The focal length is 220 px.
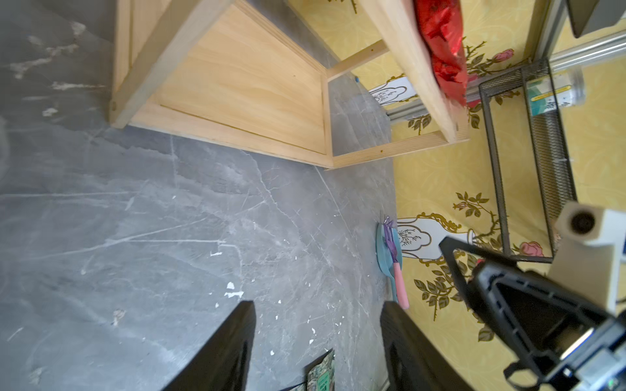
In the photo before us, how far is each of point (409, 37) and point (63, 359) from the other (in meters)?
0.284

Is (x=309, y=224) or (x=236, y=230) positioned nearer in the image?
(x=236, y=230)

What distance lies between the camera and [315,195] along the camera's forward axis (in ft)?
1.267

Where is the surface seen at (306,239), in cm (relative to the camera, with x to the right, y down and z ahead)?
(-1.2, 7.7, 35.6)

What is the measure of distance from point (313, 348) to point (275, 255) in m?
0.162

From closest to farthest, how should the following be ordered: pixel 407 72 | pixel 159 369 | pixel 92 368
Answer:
1. pixel 407 72
2. pixel 92 368
3. pixel 159 369

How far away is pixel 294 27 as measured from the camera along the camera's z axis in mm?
402

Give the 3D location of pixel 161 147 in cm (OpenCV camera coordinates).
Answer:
(-14.5, -3.8, 20.6)

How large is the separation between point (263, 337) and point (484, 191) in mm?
702

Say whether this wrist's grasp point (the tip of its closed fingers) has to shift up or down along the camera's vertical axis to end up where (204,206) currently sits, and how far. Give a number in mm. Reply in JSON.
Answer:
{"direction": "up", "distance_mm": 34}

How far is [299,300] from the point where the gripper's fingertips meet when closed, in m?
0.256

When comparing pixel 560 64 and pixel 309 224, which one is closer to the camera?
pixel 309 224

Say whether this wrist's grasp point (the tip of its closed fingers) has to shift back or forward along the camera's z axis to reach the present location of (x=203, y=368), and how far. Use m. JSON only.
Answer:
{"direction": "back", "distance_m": 0.035}

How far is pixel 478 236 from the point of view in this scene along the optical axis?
645mm

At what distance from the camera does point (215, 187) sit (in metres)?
0.244

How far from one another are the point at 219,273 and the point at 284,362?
15.6cm

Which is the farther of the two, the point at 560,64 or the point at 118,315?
the point at 560,64

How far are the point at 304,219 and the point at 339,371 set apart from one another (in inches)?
10.43

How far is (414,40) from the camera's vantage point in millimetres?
118

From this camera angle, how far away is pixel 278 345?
289 mm

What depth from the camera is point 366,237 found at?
1.748ft

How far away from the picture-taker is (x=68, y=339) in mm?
150

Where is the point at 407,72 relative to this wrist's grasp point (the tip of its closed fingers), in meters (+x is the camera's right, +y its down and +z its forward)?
(0.055, -0.116, 0.035)

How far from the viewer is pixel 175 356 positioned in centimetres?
19.7

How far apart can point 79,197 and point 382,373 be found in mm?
639

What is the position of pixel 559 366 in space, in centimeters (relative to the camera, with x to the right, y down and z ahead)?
(16.8, 11.4, 14.9)

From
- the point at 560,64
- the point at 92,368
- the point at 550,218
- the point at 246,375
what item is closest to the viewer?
the point at 246,375
